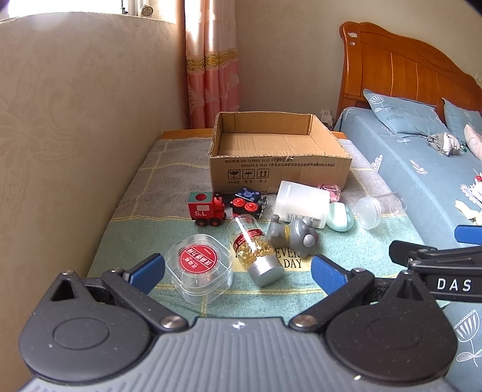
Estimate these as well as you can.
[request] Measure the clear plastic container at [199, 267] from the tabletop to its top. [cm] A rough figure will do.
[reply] 4
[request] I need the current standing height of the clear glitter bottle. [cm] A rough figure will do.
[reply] 4
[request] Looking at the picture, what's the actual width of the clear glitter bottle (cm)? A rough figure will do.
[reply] 4
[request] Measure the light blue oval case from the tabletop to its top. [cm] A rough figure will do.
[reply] 2
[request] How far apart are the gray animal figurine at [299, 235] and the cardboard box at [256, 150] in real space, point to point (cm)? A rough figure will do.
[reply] 26
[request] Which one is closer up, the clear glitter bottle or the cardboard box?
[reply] clear glitter bottle
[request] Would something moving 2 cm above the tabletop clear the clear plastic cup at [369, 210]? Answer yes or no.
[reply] no
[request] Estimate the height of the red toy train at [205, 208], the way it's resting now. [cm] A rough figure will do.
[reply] 5
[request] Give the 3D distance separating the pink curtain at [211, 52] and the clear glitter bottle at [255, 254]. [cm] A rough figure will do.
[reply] 76
